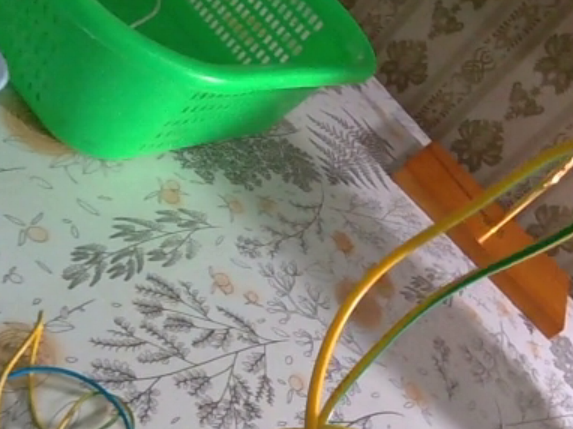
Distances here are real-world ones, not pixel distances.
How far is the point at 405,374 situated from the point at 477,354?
0.321 feet

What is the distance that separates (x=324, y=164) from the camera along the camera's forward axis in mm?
490

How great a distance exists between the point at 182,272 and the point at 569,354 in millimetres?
408

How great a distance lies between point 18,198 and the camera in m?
0.279

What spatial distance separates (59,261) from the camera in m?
0.268

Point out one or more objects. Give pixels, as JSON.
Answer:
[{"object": "yellow cable", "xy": [321, 366]}, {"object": "green-yellow cable", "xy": [398, 333]}]

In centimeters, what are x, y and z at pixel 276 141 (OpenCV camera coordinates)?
(-0.7, -5.7, 46.7)

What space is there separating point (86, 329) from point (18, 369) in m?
0.041

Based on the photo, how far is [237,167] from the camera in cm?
40.9

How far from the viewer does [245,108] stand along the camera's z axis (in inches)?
14.26

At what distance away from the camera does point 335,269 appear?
39.8cm

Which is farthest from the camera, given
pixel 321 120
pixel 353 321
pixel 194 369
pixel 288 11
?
pixel 321 120

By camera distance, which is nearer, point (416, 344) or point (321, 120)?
point (416, 344)

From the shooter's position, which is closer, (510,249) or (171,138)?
(171,138)

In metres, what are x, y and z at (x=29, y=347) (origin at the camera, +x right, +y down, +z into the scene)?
(-0.102, 0.053, 0.231)

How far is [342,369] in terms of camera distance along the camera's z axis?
336 millimetres

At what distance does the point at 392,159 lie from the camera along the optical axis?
0.583 metres

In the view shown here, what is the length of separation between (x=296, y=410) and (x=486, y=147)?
531mm
